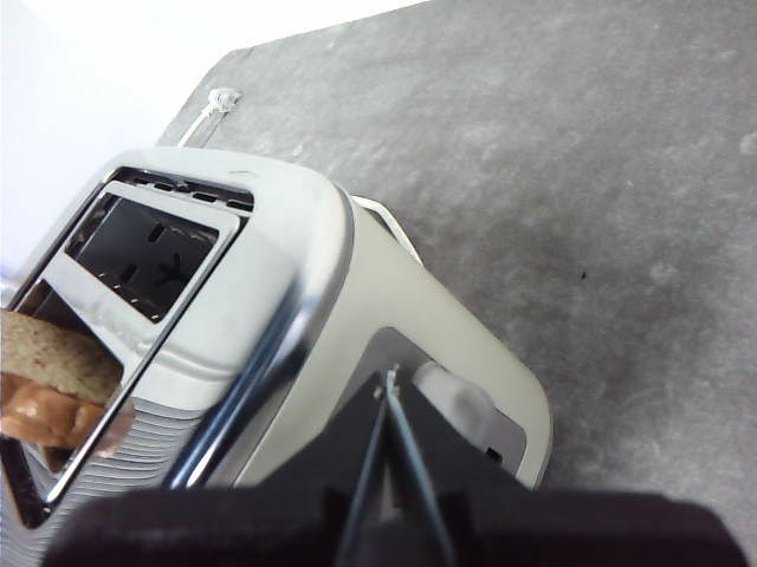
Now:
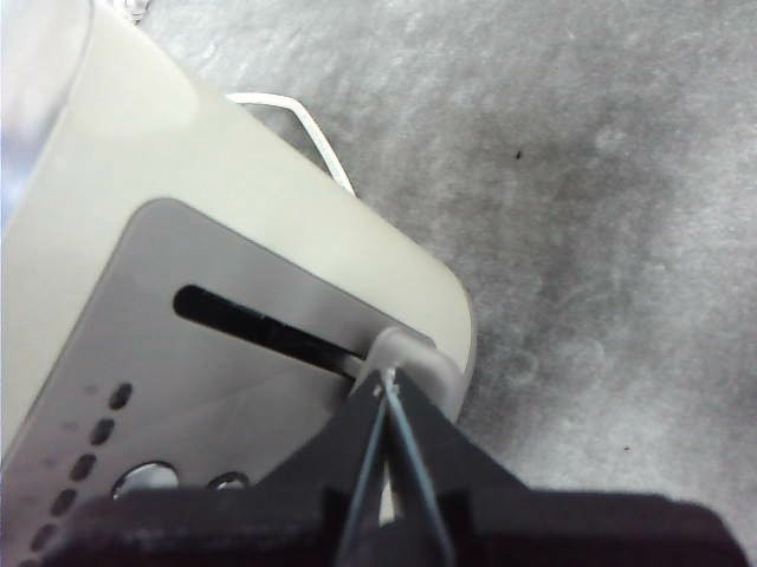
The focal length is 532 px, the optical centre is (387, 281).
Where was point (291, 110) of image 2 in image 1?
[377, 212]
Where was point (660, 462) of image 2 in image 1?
hidden
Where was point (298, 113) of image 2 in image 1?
[384, 216]
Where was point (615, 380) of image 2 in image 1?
[670, 475]
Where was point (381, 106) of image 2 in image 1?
[459, 219]
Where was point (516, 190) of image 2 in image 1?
[582, 305]
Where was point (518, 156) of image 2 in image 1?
[583, 276]
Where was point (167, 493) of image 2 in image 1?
on the gripper
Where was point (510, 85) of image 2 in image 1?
[575, 216]
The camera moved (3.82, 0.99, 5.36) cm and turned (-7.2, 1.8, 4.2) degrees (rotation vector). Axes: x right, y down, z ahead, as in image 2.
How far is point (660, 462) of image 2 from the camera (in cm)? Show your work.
Match in image 1: hidden, so can't triangulate
Estimated depth ≈ 17.1 cm
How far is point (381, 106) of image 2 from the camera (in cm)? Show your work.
Match in image 1: (459, 219)
Lens distortion: small
With the camera's turn undone = (459, 219) rotated by (7.2, -1.8, -4.2) degrees = (436, 146)
Parallax in x = 436 - 381 = 55 px
Pixels from centre = 436 - 387 = 49 px
Depth = (focal length · move right - pixels from centre · move ahead) / parallax = (532 · 3.82 - 49 · 5.36) / 55 = (2032.24 - 262.64) / 55 = 1769.6 / 55 = 32.2 cm
